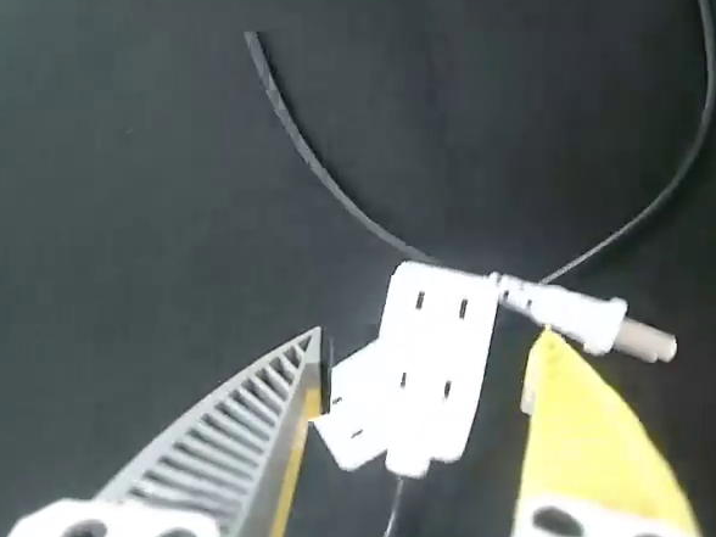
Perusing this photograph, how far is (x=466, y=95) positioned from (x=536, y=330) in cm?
8.6

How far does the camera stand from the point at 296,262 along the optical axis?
212 mm

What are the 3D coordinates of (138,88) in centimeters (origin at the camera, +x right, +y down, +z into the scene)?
(-9.4, -7.7, 23.7)

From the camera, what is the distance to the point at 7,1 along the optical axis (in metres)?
0.263

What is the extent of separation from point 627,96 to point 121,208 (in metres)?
0.200

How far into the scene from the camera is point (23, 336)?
0.820ft

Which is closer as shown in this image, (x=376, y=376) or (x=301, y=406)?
(x=301, y=406)

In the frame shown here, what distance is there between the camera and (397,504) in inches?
7.80

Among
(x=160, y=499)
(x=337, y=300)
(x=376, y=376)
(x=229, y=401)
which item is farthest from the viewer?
(x=337, y=300)

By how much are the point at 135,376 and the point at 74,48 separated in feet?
0.490

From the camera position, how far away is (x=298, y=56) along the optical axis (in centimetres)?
21.6

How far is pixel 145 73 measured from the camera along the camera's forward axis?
0.237 meters

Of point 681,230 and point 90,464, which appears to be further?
point 90,464

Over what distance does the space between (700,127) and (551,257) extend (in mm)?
61

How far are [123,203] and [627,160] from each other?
196 mm

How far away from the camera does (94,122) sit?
243 mm

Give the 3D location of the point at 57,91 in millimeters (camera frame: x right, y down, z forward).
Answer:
(-135, -80, 250)

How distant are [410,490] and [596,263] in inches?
3.98

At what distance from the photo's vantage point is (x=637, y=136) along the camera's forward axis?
0.585ft

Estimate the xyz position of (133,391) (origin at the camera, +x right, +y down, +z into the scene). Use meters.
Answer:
(-0.094, 0.051, 0.232)

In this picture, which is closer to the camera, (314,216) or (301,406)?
(301,406)

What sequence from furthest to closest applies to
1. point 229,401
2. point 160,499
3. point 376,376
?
point 376,376
point 229,401
point 160,499

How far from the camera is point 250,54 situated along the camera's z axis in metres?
0.222
